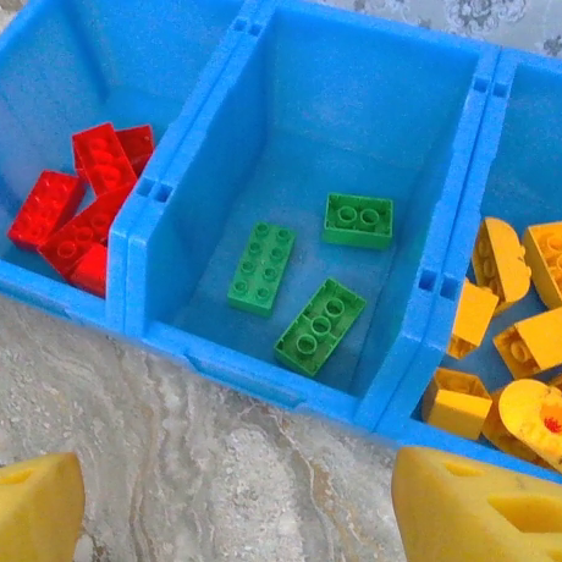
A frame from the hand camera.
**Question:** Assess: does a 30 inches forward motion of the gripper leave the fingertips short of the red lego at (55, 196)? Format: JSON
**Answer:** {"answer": false}

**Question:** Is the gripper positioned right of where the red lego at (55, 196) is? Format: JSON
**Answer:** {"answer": true}

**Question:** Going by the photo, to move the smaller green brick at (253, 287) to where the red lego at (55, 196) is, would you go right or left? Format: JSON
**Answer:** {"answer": "left"}

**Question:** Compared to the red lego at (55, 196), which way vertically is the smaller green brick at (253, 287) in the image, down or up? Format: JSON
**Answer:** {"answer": "down"}

